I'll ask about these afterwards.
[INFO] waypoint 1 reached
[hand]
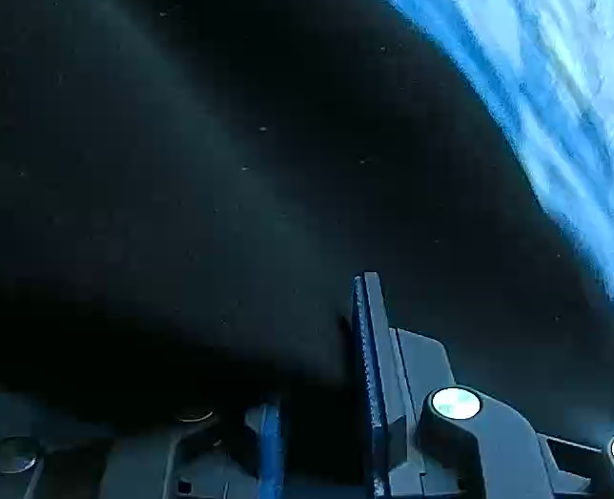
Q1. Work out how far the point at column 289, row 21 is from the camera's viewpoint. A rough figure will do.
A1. 14 centimetres

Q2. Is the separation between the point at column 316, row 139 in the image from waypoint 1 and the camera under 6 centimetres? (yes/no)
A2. no

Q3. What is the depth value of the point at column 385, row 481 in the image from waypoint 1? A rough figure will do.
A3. 7 centimetres

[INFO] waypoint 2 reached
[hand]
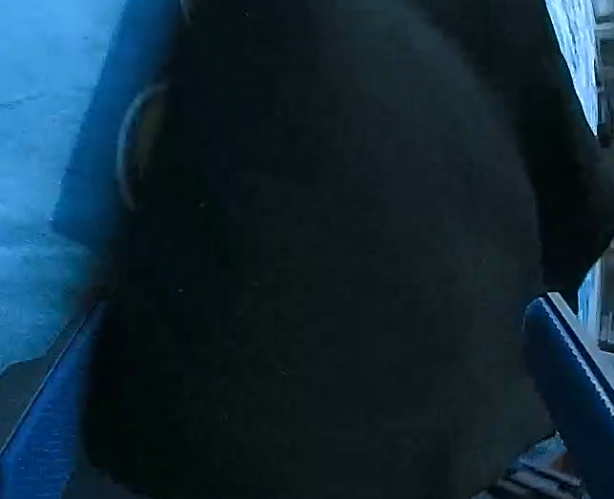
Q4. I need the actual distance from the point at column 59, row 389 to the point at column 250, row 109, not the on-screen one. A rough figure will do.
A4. 6 centimetres

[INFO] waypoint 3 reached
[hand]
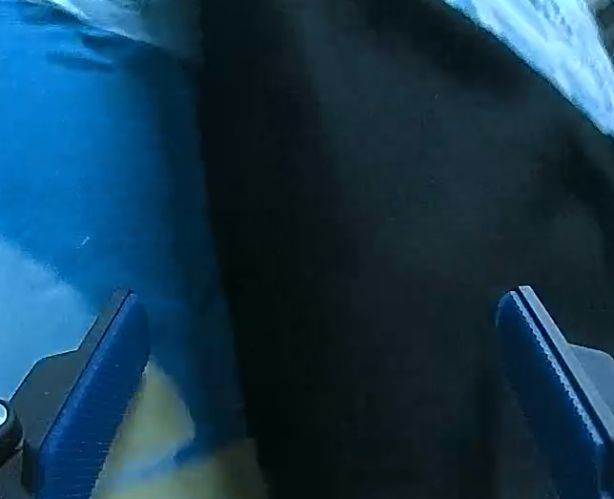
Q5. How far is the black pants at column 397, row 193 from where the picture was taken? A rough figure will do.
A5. 14 centimetres

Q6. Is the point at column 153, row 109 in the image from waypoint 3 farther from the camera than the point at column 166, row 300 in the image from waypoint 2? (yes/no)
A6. yes

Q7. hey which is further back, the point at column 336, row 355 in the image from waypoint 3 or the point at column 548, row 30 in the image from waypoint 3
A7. the point at column 548, row 30 in the image from waypoint 3

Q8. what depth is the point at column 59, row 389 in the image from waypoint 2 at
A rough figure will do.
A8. 9 centimetres

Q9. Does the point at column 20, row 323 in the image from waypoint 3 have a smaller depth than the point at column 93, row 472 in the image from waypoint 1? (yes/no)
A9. no

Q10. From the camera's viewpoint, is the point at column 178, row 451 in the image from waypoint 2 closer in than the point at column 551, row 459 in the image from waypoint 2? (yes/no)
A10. yes

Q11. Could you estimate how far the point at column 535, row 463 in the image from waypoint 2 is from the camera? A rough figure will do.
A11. 38 centimetres

